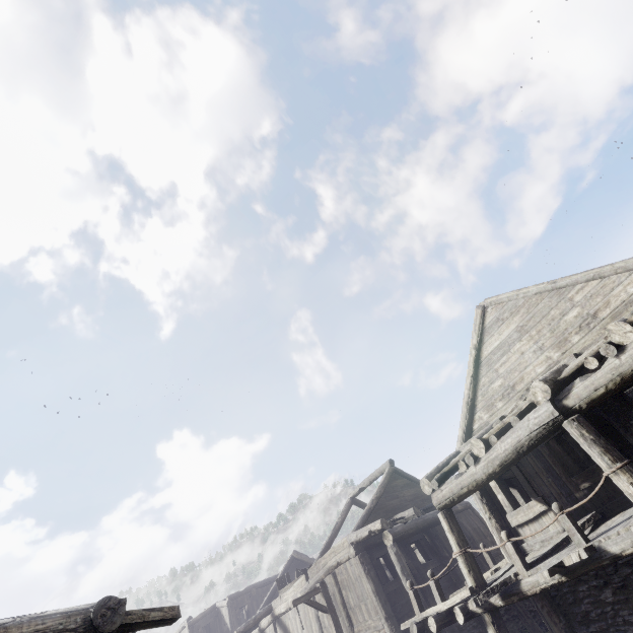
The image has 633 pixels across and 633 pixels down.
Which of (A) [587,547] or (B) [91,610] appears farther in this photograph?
(A) [587,547]

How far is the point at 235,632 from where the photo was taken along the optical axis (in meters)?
17.6

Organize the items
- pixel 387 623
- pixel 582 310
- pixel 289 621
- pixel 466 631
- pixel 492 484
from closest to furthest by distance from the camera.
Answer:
pixel 582 310 < pixel 492 484 < pixel 387 623 < pixel 466 631 < pixel 289 621

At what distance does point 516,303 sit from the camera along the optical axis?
33.2 feet

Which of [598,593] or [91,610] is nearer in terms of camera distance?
[91,610]

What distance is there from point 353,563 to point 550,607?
326 inches

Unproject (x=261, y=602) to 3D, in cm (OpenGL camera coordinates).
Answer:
(-459, -2356, -2687)

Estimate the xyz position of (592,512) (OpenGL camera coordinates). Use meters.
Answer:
(6.36, -4.53, -7.52)

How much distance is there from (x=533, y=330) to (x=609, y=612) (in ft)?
22.1

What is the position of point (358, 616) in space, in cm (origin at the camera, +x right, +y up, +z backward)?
(176, -1264, -1374)

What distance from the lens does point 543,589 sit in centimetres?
666

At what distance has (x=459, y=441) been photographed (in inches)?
450

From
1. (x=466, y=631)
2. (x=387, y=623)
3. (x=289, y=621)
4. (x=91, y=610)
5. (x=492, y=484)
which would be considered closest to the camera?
(x=91, y=610)

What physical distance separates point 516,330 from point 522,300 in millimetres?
923

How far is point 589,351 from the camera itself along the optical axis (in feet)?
23.6

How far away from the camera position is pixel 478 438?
27.6 feet

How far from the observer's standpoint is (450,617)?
8.54m

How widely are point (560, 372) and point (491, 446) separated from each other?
2498 mm

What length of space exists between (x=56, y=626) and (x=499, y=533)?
10.5m

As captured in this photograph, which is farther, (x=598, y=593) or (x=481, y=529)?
(x=481, y=529)

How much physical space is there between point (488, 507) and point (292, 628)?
14.6 meters

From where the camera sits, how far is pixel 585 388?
21.7 ft

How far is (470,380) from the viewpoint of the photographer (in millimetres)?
11189
